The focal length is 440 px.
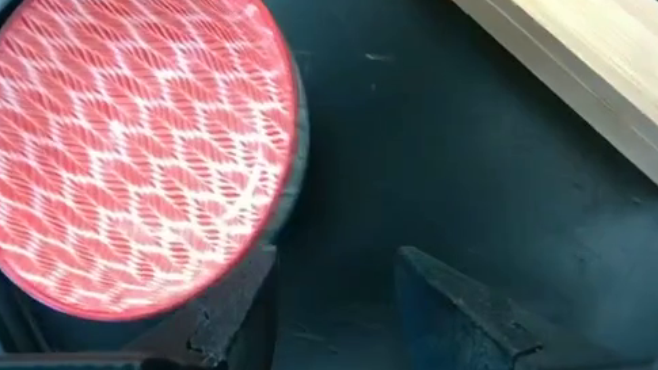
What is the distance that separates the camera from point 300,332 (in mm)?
173

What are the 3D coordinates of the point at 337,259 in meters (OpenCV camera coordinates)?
(0.003, 0.030, 0.175)

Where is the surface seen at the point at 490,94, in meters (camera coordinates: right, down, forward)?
(0.061, -0.035, 0.172)

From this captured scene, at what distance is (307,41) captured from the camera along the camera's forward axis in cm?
18.9

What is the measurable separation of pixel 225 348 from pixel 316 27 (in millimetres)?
158

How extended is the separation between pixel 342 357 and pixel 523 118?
113mm

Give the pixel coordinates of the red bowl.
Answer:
(132, 130)

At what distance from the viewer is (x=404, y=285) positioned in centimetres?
10.0

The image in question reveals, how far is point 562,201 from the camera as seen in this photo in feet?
0.534

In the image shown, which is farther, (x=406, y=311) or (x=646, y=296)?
(x=646, y=296)

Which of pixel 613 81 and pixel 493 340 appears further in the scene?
pixel 613 81

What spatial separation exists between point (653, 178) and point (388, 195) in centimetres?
8.9

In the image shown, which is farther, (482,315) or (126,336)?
(126,336)

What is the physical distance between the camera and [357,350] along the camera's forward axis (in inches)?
6.63

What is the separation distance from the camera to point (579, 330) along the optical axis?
15.6 centimetres

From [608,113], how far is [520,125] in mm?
27

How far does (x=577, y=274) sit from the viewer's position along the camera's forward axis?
15.9 centimetres

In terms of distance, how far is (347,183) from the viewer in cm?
17.8
